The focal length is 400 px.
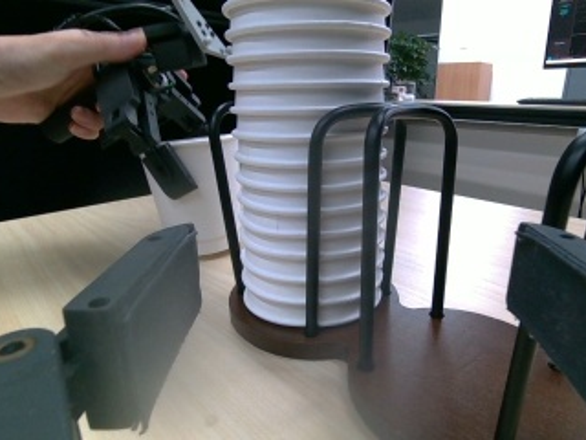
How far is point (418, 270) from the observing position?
0.311 meters

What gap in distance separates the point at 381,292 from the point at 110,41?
26.0 cm

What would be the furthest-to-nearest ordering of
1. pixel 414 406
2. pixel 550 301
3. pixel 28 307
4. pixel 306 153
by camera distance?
pixel 28 307 > pixel 306 153 > pixel 414 406 > pixel 550 301

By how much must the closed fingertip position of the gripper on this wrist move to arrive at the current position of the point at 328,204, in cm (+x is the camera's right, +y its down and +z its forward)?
(0.1, -1.4, 8.5)

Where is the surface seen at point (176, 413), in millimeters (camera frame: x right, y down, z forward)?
(-51, 86, 180)

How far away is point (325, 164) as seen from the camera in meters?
0.189

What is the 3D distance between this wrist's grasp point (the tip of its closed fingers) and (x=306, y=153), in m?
0.087

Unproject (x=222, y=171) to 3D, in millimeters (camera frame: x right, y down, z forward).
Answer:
(-40, -28, 236)

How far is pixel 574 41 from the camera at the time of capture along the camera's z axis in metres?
1.352

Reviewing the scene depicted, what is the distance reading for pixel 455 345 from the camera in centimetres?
19.8

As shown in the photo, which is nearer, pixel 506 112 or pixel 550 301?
pixel 550 301

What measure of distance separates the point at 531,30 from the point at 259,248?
177.72 inches

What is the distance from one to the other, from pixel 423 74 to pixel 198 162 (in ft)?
15.017

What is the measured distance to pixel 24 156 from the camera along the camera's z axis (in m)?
1.089

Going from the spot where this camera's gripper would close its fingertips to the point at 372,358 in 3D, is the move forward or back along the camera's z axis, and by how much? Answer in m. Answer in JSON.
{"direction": "forward", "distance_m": 0.071}

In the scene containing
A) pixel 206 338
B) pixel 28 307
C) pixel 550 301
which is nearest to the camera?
pixel 550 301

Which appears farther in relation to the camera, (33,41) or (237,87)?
(33,41)

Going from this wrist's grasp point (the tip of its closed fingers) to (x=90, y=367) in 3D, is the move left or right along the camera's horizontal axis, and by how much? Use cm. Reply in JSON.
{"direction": "left", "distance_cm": 4.9}

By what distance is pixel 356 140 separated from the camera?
0.192m

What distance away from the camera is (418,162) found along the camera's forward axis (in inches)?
64.69

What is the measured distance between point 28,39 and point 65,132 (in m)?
0.077

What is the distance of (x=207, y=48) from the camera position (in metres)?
0.328

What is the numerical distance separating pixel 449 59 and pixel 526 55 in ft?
2.674

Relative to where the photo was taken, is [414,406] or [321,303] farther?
[321,303]

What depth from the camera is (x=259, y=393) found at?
18.9cm

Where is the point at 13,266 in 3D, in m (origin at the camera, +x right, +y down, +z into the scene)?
(-0.230, 0.039, 0.344)

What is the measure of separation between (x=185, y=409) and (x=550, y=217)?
0.543 ft
